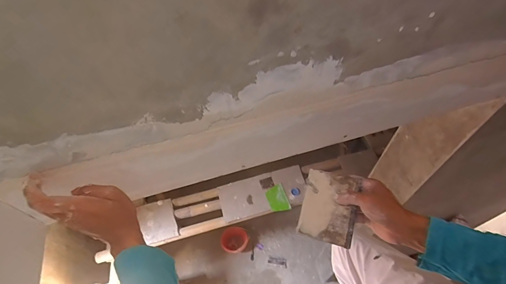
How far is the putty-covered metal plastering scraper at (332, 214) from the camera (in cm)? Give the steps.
Edges: (336, 173), (322, 241)
Real span ≈ 12.1 cm
Span in pixels = √((336 − 322)² + (241 − 173)²) = 69 px
Focal length ≈ 290 px
Distance from the camera = focal length × real span ÷ span in pixels = 290 × 12.1 ÷ 69 = 50.9 cm
